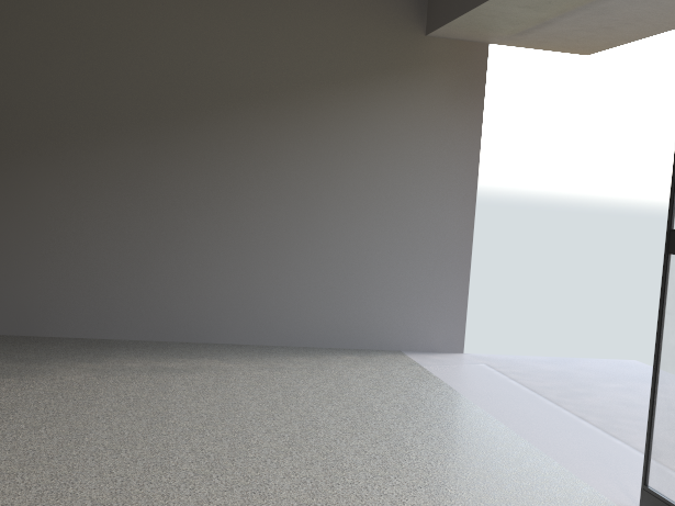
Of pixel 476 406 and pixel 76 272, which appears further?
pixel 76 272

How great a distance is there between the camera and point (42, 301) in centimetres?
675

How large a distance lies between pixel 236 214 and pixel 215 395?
6.55 feet

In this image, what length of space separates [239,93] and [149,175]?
84cm

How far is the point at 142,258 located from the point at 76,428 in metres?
2.60

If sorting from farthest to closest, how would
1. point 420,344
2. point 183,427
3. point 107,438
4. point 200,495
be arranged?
point 420,344 > point 183,427 > point 107,438 > point 200,495

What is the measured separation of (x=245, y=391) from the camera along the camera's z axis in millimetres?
5388

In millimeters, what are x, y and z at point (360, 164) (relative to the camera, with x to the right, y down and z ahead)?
(169, -642, 7063)

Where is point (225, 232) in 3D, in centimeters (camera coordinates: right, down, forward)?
(-78, -15, 693)

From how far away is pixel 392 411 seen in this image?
16.8 feet

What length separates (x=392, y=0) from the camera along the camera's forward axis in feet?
23.0

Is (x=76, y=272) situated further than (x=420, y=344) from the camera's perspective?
No

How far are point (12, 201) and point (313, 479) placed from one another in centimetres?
375

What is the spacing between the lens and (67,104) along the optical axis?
22.0 ft

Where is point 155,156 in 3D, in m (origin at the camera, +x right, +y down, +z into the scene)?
(-1.25, -0.66, 6.81)

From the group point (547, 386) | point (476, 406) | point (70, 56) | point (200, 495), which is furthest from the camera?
point (70, 56)

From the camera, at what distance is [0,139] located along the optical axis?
21.8 feet

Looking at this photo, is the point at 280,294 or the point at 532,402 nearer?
the point at 532,402

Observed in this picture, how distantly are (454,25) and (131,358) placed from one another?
10.00 ft

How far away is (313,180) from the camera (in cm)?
701

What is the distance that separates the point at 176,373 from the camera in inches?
227

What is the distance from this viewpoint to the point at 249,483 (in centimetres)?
370

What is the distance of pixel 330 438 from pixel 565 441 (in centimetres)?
117
